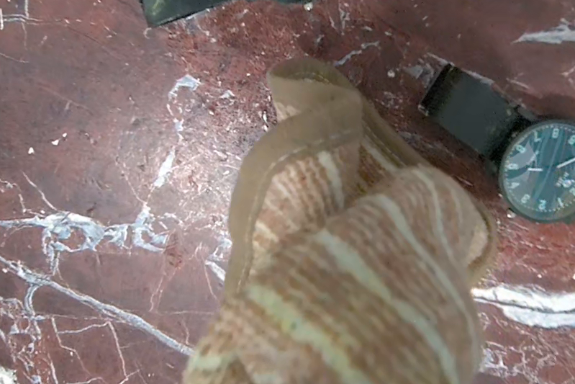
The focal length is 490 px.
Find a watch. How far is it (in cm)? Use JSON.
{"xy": [541, 155], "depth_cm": 18.9}
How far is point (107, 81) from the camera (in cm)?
22.9
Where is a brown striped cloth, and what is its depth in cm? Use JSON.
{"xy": [354, 374], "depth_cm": 7.3}
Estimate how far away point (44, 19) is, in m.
0.228
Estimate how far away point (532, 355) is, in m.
0.221
